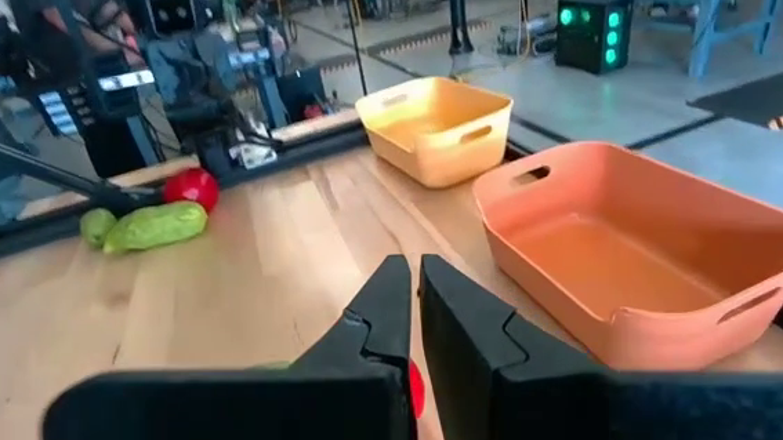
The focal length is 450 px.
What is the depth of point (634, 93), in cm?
283.3
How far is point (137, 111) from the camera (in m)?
0.457
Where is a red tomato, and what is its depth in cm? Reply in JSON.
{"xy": [192, 185], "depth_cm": 60.0}
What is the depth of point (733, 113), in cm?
234.9
